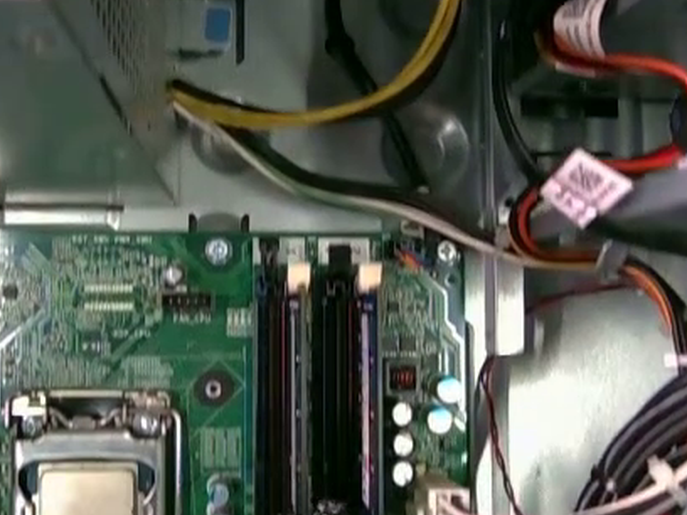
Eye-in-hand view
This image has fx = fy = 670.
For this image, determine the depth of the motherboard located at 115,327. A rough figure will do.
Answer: 20 cm
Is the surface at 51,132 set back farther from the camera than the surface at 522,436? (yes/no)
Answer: no
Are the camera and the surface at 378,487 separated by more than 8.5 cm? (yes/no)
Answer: yes
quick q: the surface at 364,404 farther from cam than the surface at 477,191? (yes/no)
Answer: no
